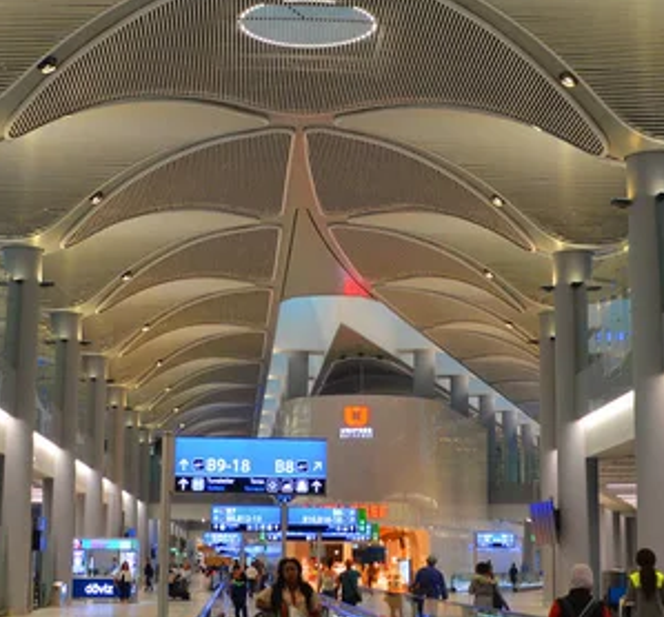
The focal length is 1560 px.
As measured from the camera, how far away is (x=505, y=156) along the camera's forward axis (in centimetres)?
2885

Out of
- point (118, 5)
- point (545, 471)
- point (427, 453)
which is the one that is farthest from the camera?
point (427, 453)

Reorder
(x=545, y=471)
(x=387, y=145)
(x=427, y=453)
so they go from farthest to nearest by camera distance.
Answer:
1. (x=427, y=453)
2. (x=545, y=471)
3. (x=387, y=145)

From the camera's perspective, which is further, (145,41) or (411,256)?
(411,256)

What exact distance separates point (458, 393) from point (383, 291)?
19.2 metres

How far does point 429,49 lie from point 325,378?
138ft

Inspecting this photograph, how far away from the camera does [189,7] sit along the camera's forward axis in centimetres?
2189

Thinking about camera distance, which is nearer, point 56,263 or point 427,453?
point 56,263

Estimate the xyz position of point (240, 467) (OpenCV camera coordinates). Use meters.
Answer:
(-1.92, 3.34, 33.16)

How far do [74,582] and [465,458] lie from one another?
69.8 feet

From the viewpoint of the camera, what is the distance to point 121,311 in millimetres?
45599

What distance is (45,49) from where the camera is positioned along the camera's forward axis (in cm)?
2206

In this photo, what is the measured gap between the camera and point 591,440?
107 ft

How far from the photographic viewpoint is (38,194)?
30493 millimetres

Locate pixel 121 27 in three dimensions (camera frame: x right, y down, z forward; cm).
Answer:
(-299, -398, 2190)

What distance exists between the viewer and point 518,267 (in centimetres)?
3677

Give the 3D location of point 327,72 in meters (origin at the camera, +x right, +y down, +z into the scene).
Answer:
(-0.07, -3.85, 25.27)

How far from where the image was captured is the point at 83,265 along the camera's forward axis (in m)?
38.2

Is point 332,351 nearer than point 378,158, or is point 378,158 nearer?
point 378,158

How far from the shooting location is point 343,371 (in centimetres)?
6636

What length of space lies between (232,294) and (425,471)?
1366 cm

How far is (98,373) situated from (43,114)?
85.4 feet

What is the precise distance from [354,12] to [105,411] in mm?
33428
